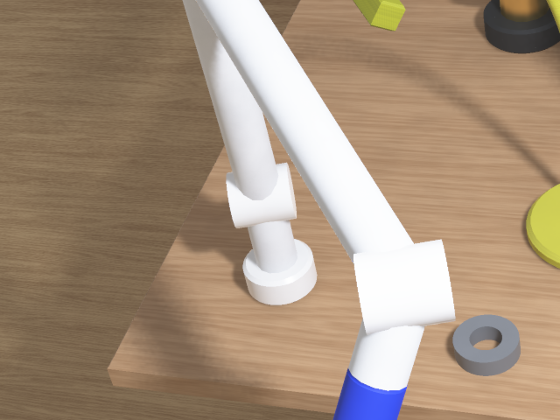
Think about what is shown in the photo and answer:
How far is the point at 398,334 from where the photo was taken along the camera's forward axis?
1009 millimetres

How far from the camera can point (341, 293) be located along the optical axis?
5.046 ft

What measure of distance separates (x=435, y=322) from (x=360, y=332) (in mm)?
55

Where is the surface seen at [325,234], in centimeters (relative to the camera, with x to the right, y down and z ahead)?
(5.0, 2.6, 161.4)

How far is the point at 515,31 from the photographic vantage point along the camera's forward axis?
70.16 inches

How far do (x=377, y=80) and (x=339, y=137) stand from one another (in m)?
0.744

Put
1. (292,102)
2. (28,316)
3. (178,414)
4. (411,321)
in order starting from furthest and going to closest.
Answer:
(28,316), (178,414), (292,102), (411,321)

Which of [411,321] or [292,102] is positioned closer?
[411,321]

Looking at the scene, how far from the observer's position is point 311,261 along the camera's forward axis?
1.537m

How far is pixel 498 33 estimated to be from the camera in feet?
5.894

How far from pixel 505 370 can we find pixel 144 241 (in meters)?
1.713

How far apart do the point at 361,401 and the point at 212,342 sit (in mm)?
503

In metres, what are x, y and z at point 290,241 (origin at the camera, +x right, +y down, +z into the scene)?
(0.011, 0.032, 1.517)

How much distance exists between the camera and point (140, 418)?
2.672 m

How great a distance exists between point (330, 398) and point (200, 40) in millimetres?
382

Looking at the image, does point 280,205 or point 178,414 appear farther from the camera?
point 178,414

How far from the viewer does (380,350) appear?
3.331 ft

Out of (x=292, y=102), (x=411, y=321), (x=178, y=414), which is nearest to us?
(x=411, y=321)

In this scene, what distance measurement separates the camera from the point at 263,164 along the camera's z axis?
4.678 ft

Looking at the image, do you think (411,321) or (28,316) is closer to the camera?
(411,321)

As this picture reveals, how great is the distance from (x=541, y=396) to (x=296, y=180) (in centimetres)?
43.8

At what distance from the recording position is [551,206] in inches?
61.27

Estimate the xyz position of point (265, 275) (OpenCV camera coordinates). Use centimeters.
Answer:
(-1.5, 6.8, 152.8)
